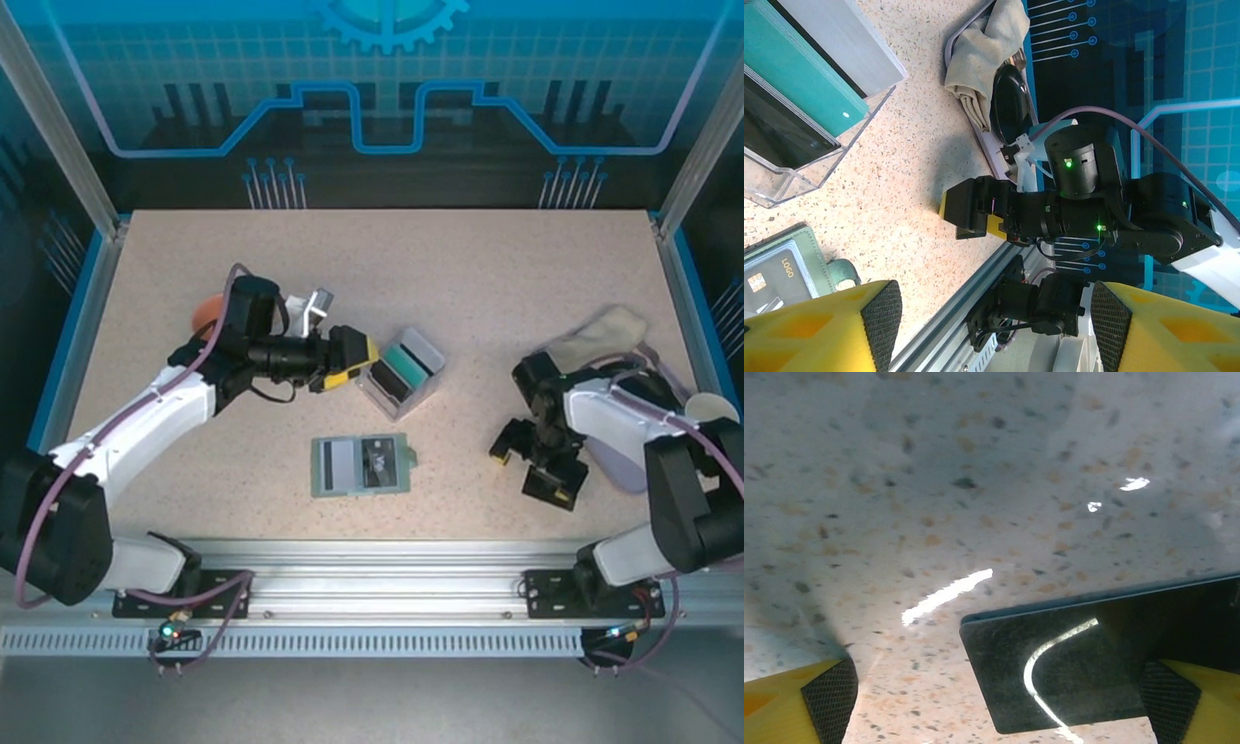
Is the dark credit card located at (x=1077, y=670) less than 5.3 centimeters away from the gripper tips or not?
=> yes
